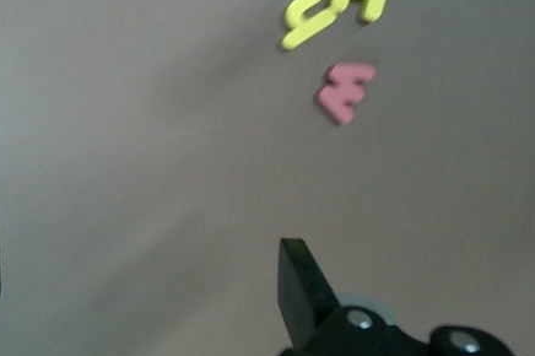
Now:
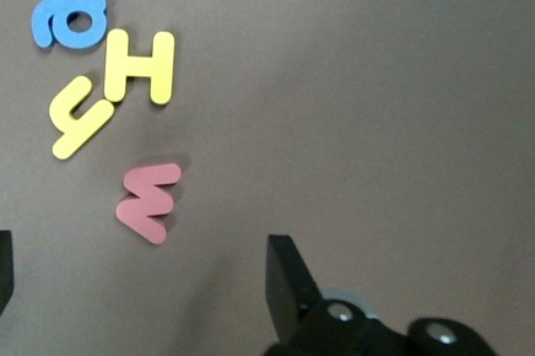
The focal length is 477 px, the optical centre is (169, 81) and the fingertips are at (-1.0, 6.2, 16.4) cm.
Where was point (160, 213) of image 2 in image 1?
[351, 102]
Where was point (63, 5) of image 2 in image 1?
out of view
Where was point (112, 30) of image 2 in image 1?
out of view
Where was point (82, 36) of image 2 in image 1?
out of view
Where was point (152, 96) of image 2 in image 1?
[367, 12]
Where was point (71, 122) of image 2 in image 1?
[301, 22]
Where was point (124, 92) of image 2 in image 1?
[346, 5]
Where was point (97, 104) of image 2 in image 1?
[324, 12]
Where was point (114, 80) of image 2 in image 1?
out of view
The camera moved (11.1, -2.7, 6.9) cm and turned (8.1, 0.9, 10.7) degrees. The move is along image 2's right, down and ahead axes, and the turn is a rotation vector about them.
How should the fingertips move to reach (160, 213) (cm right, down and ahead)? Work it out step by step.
Same point in image 1: (351, 102)
Lens distortion: small
With the camera's turn undone = (351, 102) rotated by (-8.1, -0.9, -10.7) degrees = (352, 136)
Disparity in x = 352 - 160 = 192 px
Pixels from centre = 352 - 169 = 183 px
Depth = (focal length · move right - pixels from centre · move ahead) / disparity = (477 · 11.1 - 183 · 6.9) / 192 = (5294.7 - 1262.7) / 192 = 4032 / 192 = 21.0 cm
Right of the camera = (x - centre x) · depth / focal length = (160 - 169) · 21.0 / 477 = -0.4 cm
Down from the camera = (y - centre y) · depth / focal length = (213 - 81) · 21.0 / 477 = 5.8 cm
From the fingertips = (right, down, depth) - fingertips = (-0.4, 5.8, 21.0) - (-1.0, 6.2, 16.4) = (0.6, -0.4, 4.6) cm
Between the fingers? no
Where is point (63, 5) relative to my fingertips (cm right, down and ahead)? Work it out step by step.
Same point in image 1: out of view, so can't triangulate
Depth by eye ≈ 20.9 cm
Right of the camera = (x - centre x) · depth / focal length = (63 - 169) · 20.9 / 477 = -4.6 cm
Down from the camera = (y - centre y) · depth / focal length = (5 - 81) · 20.9 / 477 = -3.3 cm
From the fingertips = (right, down, depth) - fingertips = (-4.6, -3.3, 20.9) - (-1.0, 6.2, 16.4) = (-3.6, -9.5, 4.5) cm
Between the fingers? no
